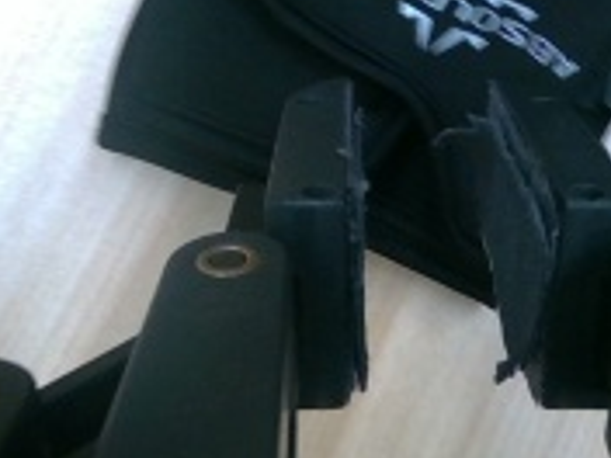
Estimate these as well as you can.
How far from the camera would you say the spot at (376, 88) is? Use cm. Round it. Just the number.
12
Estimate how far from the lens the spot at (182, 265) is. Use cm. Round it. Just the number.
8
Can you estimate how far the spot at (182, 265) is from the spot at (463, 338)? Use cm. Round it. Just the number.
10
